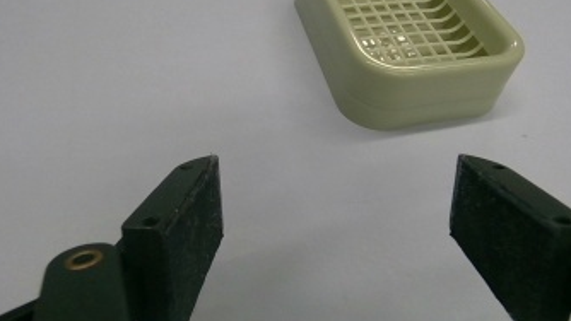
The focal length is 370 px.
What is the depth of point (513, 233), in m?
0.077
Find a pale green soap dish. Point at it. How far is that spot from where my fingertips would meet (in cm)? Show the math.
Where the fingertips would meet: at (330, 183), depth ≈ 11.4 cm
Pale green soap dish: at (417, 46), depth ≈ 18.8 cm
Ahead = object depth - fingertip depth = 18.8 - 11.4 = 7.4 cm
Right of the fingertips ≈ 5.1 cm
Down from the fingertips ≈ -6.4 cm
Distance = sqrt(ahead^2 + right^2 + down^2) = sqrt(7.4^2 + 5.1^2 + (-6.4)^2) = 11.0 cm
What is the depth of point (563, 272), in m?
0.068
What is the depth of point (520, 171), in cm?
16.7
